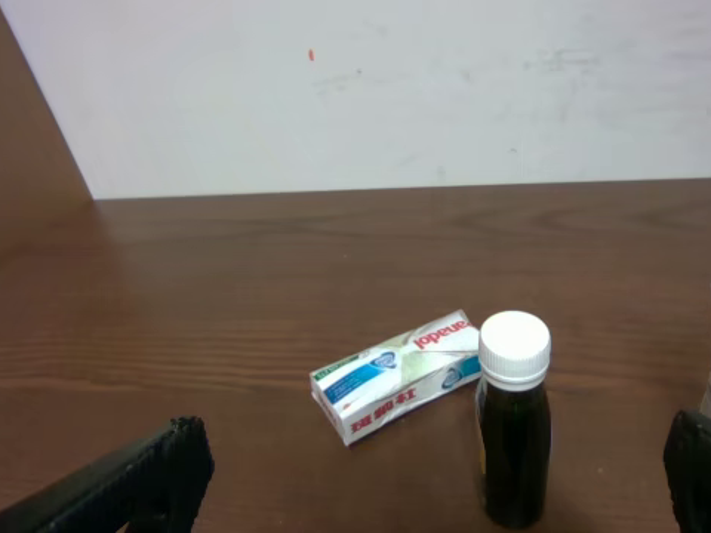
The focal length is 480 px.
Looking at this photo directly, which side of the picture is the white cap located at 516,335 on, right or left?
right
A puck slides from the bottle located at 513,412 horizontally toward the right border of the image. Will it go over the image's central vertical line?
no
